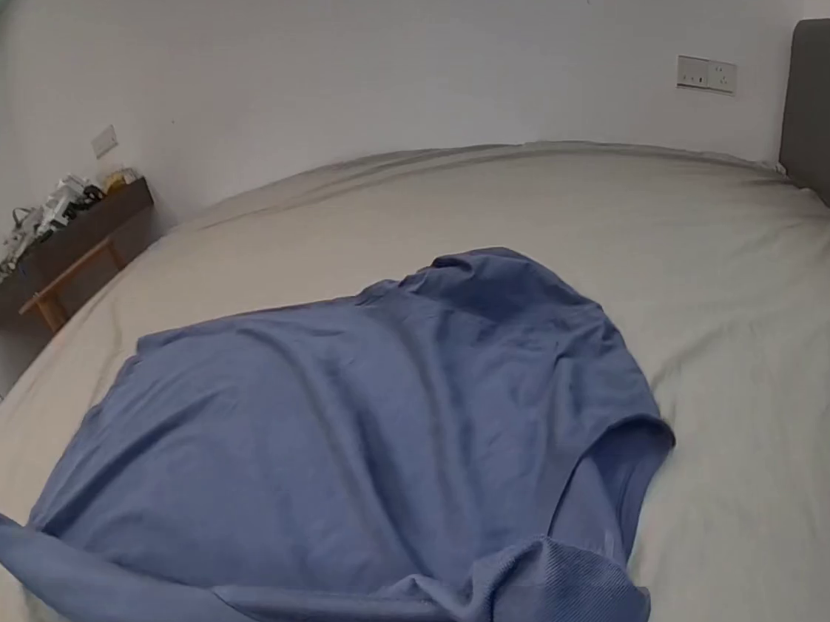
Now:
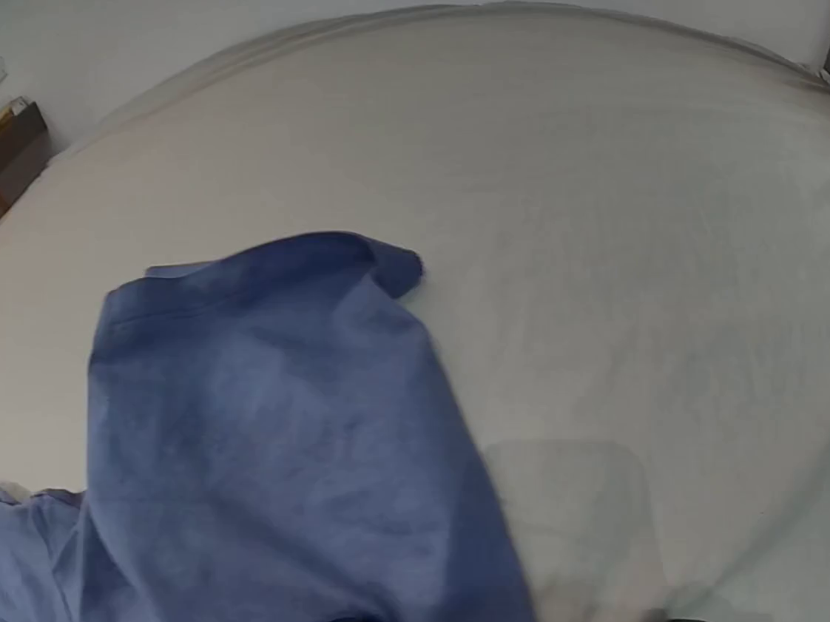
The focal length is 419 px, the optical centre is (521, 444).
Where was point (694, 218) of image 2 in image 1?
[654, 274]
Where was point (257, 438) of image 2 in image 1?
[492, 340]
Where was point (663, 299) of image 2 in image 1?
[639, 301]
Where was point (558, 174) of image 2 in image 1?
[593, 262]
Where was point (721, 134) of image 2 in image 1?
[676, 233]
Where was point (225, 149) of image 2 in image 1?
[401, 240]
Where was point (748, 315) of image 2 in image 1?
[675, 305]
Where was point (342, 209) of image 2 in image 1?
hidden
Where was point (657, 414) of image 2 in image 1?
[637, 331]
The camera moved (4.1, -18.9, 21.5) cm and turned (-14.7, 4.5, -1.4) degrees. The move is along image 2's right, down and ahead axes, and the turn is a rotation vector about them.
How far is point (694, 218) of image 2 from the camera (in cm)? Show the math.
Match in image 1: (654, 274)
Lens distortion: too large to triangulate
Depth by eye ≈ 18.3 cm
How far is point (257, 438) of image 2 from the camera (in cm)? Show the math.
Match in image 1: (492, 340)
Lens distortion: too large to triangulate
Depth by eye ≈ 12.9 cm
